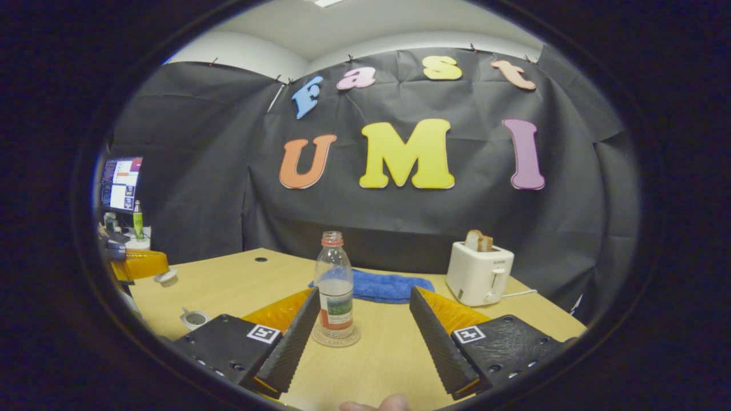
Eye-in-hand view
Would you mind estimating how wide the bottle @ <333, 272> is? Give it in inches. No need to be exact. 2 in.
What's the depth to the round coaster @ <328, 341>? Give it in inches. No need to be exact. 10 in.
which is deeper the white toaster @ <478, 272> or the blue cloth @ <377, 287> The blue cloth.
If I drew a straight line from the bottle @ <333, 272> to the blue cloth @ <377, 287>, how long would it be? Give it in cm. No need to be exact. 28 cm.
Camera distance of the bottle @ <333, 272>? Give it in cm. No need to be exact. 24 cm.
